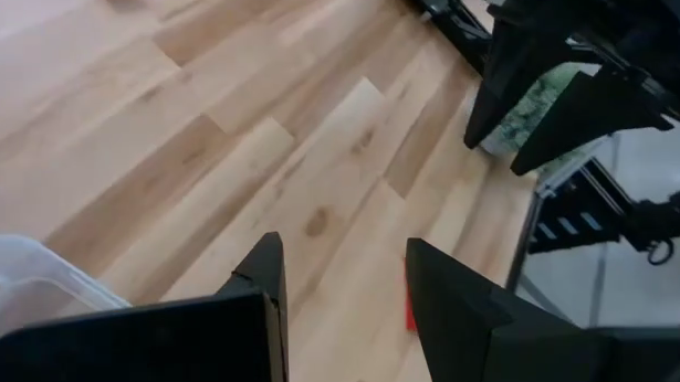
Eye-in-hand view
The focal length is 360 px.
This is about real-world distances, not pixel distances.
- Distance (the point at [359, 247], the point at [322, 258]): 4.5cm
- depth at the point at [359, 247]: 36.9cm
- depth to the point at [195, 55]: 34.6cm
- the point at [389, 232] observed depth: 39.4cm
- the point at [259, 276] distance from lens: 7.6cm
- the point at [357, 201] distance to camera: 38.6cm
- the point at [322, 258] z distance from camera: 34.5cm
